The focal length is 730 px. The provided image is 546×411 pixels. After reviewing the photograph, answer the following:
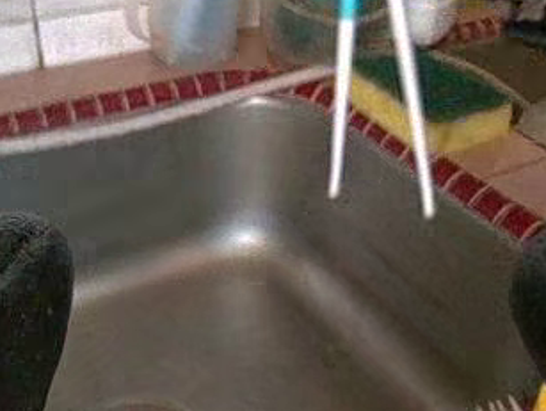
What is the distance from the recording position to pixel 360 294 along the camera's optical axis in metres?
0.514

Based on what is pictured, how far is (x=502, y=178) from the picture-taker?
0.425 metres

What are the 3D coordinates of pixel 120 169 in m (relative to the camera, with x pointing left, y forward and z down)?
(0.106, 0.493, -0.025)

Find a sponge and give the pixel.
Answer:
(433, 102)

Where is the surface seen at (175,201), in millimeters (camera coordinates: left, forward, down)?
(74, 537, -3)

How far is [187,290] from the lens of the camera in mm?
554

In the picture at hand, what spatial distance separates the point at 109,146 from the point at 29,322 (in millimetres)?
405

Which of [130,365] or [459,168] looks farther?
[130,365]

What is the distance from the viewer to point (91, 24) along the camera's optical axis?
0.526 m

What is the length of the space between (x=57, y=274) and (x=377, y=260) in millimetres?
410

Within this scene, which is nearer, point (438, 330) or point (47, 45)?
point (438, 330)

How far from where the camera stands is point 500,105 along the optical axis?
1.509 ft

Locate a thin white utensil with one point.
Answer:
(344, 91)

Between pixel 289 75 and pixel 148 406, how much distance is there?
0.249 meters

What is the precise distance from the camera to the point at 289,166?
0.539m

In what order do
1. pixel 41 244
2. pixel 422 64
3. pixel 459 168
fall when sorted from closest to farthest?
pixel 41 244 → pixel 459 168 → pixel 422 64

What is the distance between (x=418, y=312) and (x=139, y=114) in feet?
0.740

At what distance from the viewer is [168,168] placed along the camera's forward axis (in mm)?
514

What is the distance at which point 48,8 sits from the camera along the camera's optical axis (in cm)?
50.5
